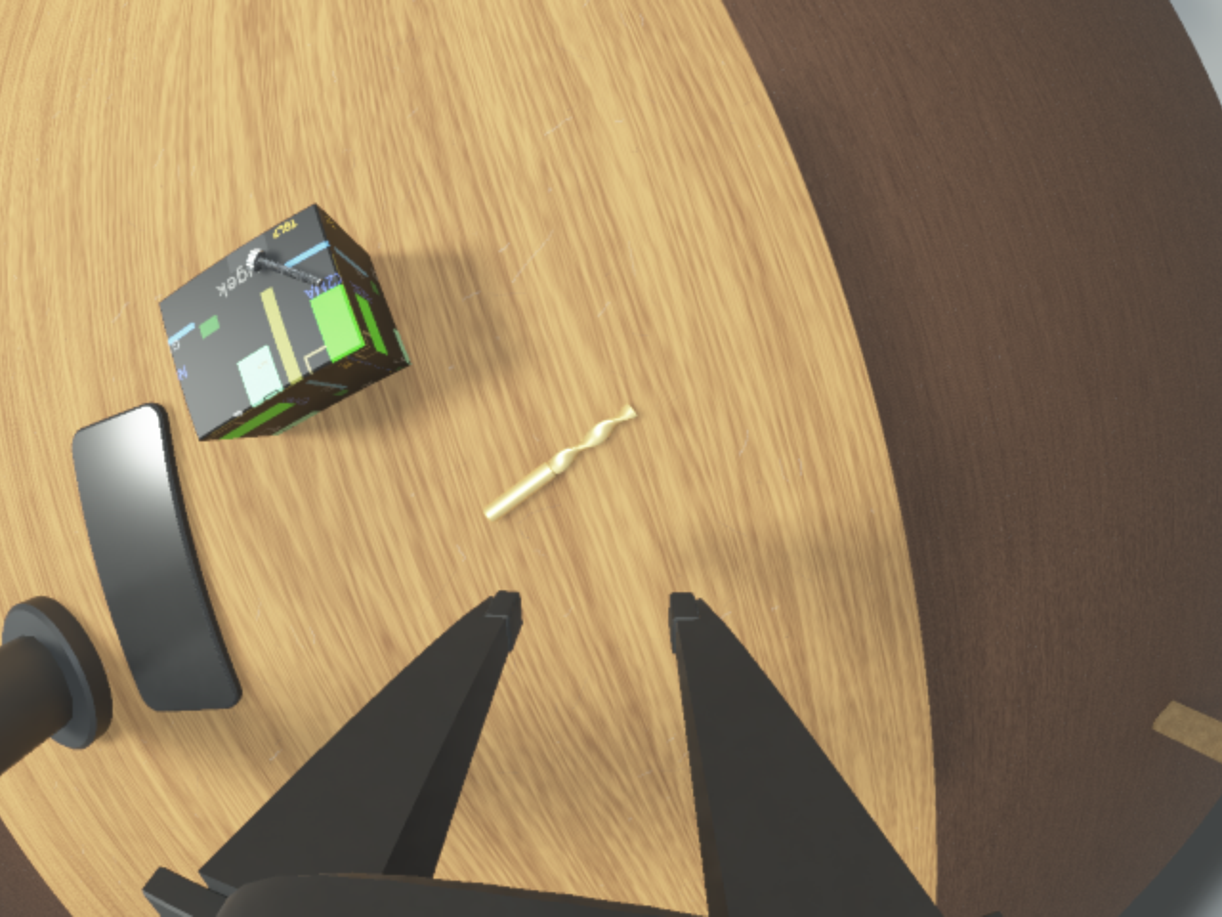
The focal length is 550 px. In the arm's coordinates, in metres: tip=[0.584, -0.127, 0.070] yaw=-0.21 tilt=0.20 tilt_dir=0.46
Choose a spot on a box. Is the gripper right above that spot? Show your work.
Box: at (281, 331)
Spot straight below the gripper: (575, 540)
Gap right in the picture: about -0.095 m
Gap up in the picture: about 0.077 m
Picture right, in the arm's axes = (cos(yaw), sin(yaw)) = (cos(-0.21), sin(-0.21)) = (0.978, -0.208)
Picture up, in the arm's axes = (-sin(yaw), cos(yaw)) = (0.208, 0.978)
Move = gap right * picture right + gap up * picture up = -0.095 * (0.978, -0.208) + 0.077 * (0.208, 0.978) = (-0.077, 0.095) m
Target = tip + move = (0.584, -0.127) + (-0.077, 0.095) = (0.507, -0.032) m
Length of the move = sqrt((-0.077)^2 + 0.095^2) = 0.122 m
Lined up (within 0.02 m)? 0.122 >= 0.02, so no
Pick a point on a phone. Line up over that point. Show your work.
Phone: at (151, 562)
Spot straight below the gripper: (575, 540)
Gap right in the picture: about -0.204 m
Gap up in the picture: about -0.013 m
Picture right, in the arm's axes = (cos(yaw), sin(yaw)) = (cos(-0.21), sin(-0.21)) = (0.978, -0.208)
Picture up, in the arm's axes = (-sin(yaw), cos(yaw)) = (0.208, 0.978)
Move = gap right * picture right + gap up * picture up = -0.204 * (0.978, -0.208) + (-0.013) * (0.208, 0.978) = (-0.202, 0.030) m
Target = tip + move = (0.584, -0.127) + (-0.202, 0.030) = (0.382, -0.097) m
Length of the move = sqrt((-0.202)^2 + 0.030^2) = 0.204 m
Lined up to begin with (within 0.02 m)? 0.204 >= 0.02, so no
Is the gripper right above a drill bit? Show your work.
Drill bit: at (552, 467)
Spot straight below the gripper: (575, 540)
Gap right in the picture: about -0.009 m
Gap up in the picture: about 0.031 m
Picture right, in the arm's axes = (cos(yaw), sin(yaw)) = (cos(-0.21), sin(-0.21)) = (0.978, -0.208)
Picture up, in the arm's axes = (-sin(yaw), cos(yaw)) = (0.208, 0.978)
Move = gap right * picture right + gap up * picture up = -0.009 * (0.978, -0.208) + 0.031 * (0.208, 0.978) = (-0.002, 0.032) m
Target = tip + move = (0.584, -0.127) + (-0.002, 0.032) = (0.582, -0.095) m
Length of the move = sqrt((-0.002)^2 + 0.032^2) = 0.032 m
Lined up (within 0.02 m)? 0.032 >= 0.02, so no
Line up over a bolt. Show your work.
Bolt: at (262, 262)
Spot straight below the gripper: (575, 540)
Gap right in the picture: about -0.102 m
Gap up in the picture: about 0.099 m
Picture right, in the arm's axes = (cos(yaw), sin(yaw)) = (cos(-0.21), sin(-0.21)) = (0.978, -0.208)
Picture up, in the arm's axes = (-sin(yaw), cos(yaw)) = (0.208, 0.978)
Move = gap right * picture right + gap up * picture up = -0.102 * (0.978, -0.208) + 0.099 * (0.208, 0.978) = (-0.079, 0.118) m
Target = tip + move = (0.584, -0.127) + (-0.079, 0.118) = (0.505, -0.009) m
Length of the move = sqrt((-0.079)^2 + 0.118^2) = 0.142 m
Lined up to begin with (within 0.02 m)? 0.142 >= 0.02, so no
